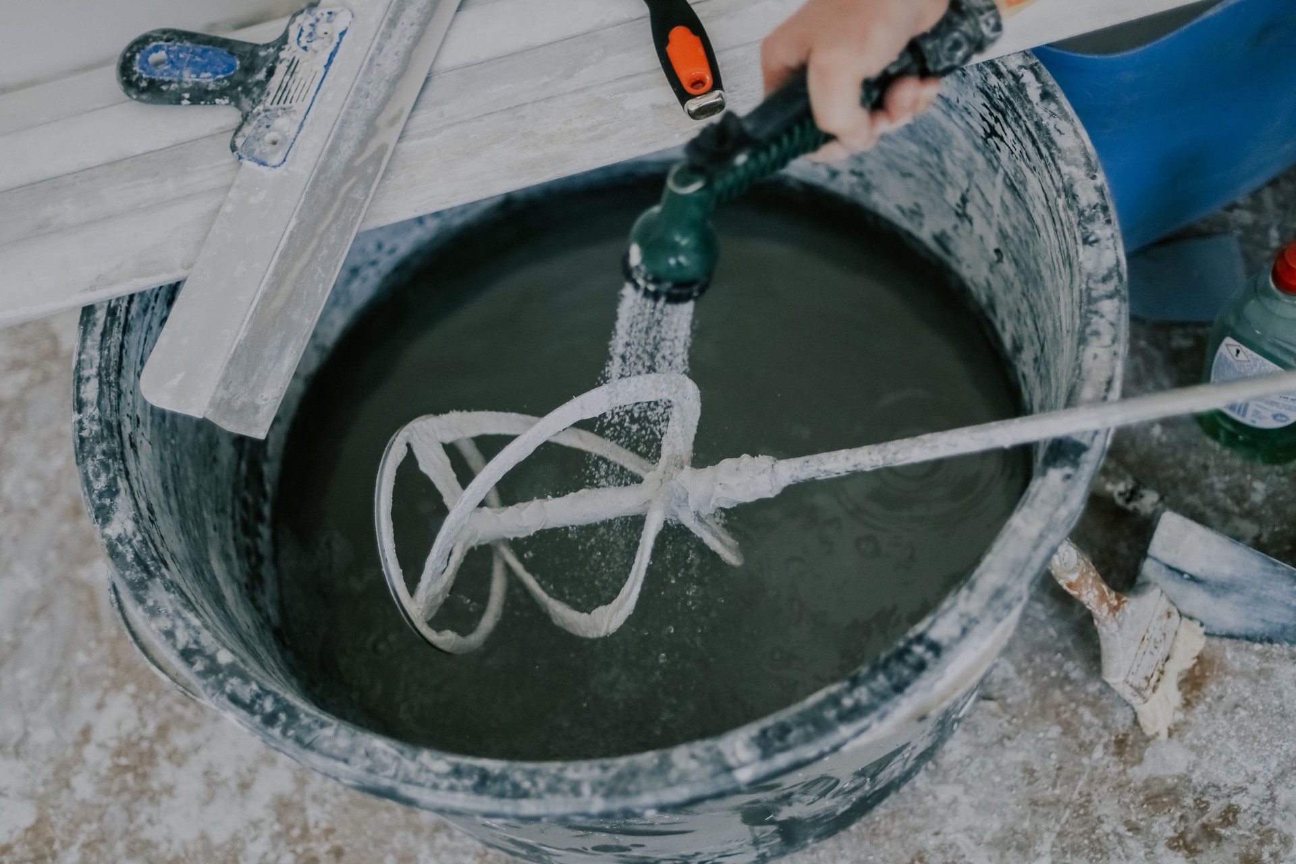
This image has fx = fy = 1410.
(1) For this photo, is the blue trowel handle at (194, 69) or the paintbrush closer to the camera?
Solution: the blue trowel handle
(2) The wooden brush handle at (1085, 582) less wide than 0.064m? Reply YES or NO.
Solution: YES
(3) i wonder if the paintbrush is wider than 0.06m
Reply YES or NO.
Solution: YES
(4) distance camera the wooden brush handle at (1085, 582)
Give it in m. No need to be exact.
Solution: ~1.13m
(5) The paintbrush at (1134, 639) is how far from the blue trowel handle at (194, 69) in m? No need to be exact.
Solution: ~0.88m
